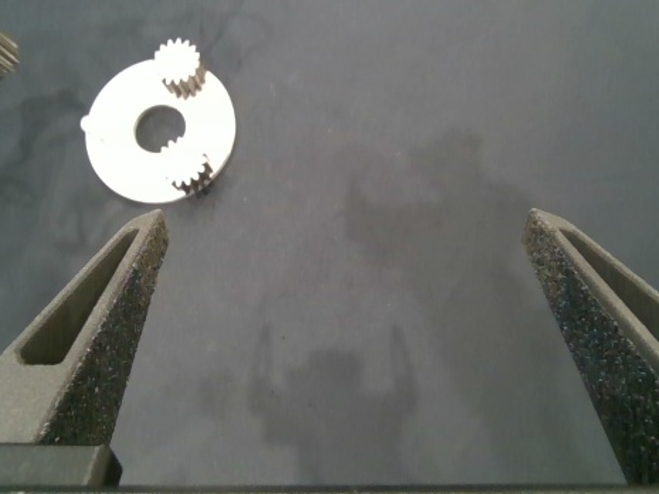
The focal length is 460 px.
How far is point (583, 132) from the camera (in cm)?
39.7
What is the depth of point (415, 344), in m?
0.37
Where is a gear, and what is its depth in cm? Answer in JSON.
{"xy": [177, 55], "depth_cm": 39.7}
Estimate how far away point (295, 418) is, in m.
0.37
